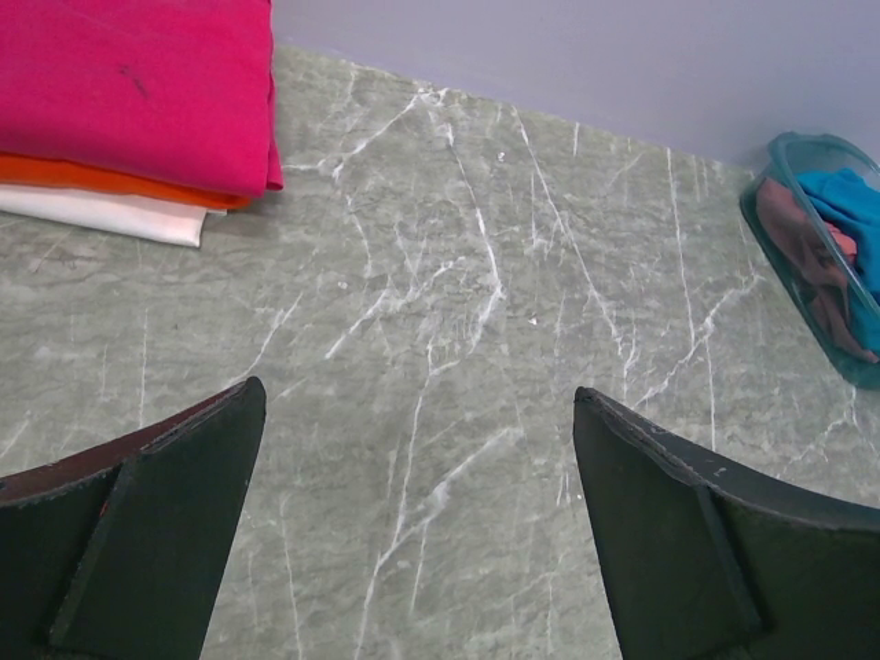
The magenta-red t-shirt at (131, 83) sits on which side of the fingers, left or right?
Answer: left
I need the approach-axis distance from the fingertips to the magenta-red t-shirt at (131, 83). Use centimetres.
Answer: about 26.1 cm
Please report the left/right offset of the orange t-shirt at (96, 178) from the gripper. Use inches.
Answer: 8.9 in left
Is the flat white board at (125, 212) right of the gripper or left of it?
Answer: left
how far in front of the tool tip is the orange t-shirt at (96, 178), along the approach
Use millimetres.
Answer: about 225 mm
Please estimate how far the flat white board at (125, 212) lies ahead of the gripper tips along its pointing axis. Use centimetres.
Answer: about 22.2 cm
